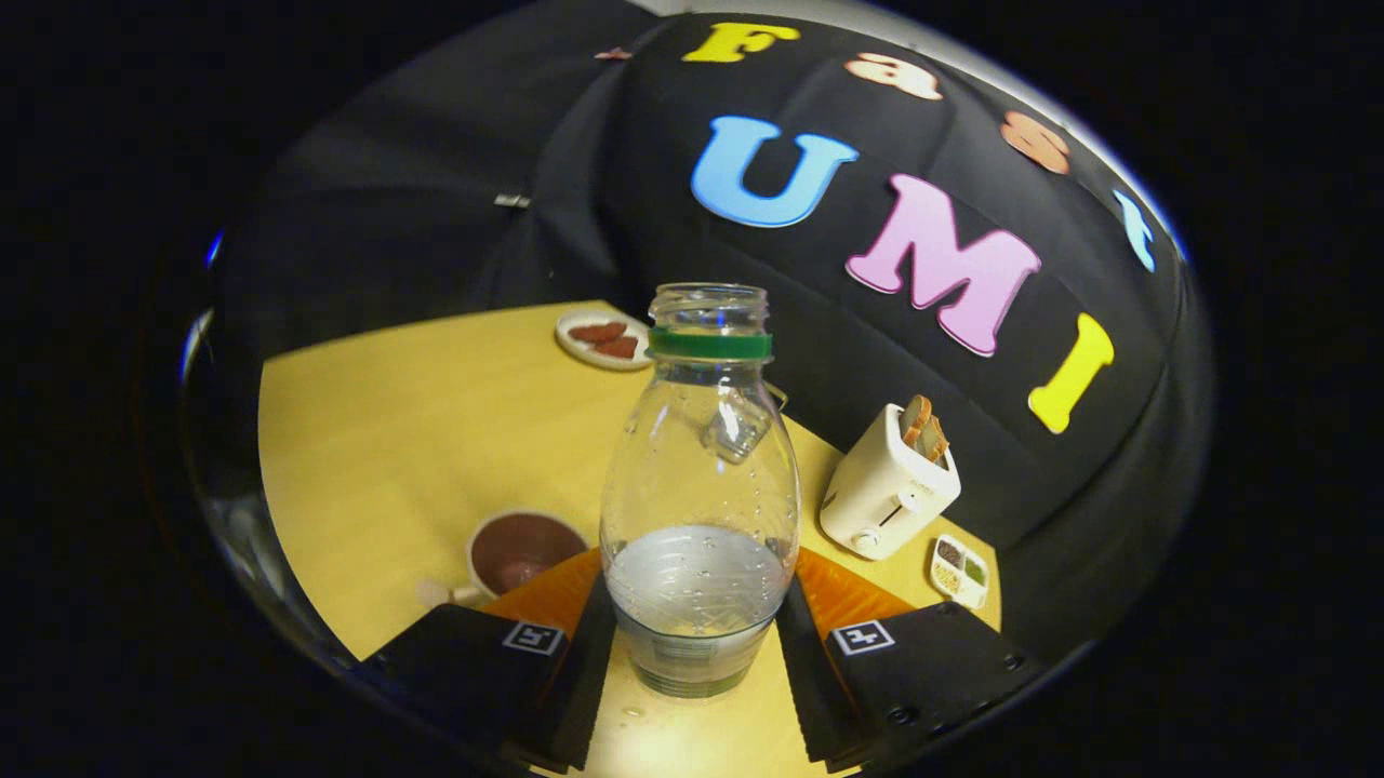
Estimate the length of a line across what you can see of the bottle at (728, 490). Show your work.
Actual size ≈ 5.7 cm
Edge pixels: (604, 490), (799, 490)
Size in pixels = 799 - 604 = 195 px
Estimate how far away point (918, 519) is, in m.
0.324
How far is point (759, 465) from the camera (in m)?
0.091
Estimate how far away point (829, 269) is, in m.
0.593
